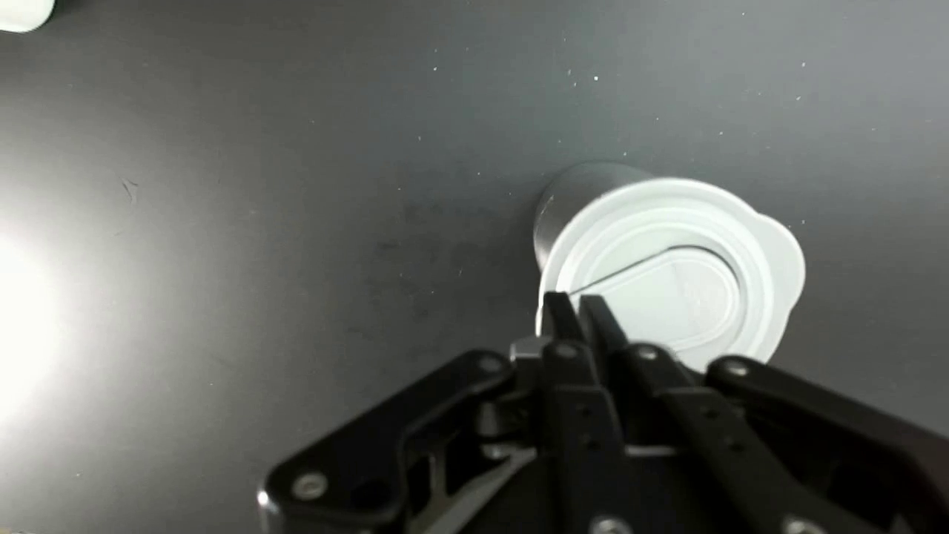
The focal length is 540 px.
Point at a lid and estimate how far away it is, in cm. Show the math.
Location: (690, 262)
Edge pixels: (574, 217), (787, 315)
Size in the image = √((787 − 574)² + (315 − 217)²) = 234 px
True size ≈ 8.3 cm
Distance from the camera = focal length × true size ÷ size in the image = 540 × 8.3 ÷ 234 = 19.2 cm
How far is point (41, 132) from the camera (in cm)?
46.7
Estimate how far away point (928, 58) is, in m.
0.38
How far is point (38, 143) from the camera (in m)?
0.47
